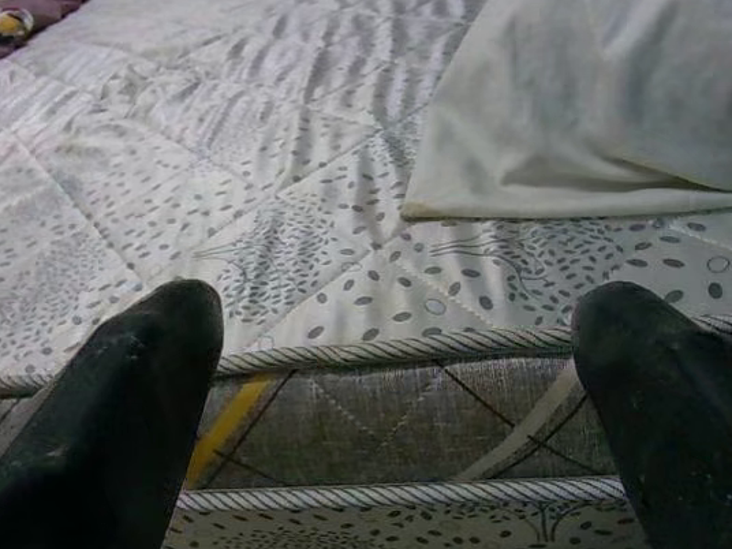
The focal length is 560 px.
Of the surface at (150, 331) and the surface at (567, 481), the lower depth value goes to the surface at (150, 331).
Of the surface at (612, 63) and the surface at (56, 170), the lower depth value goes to the surface at (612, 63).
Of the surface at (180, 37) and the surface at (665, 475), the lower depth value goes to the surface at (665, 475).
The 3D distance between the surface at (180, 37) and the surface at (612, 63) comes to 0.645 metres.
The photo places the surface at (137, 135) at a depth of 0.518 metres.
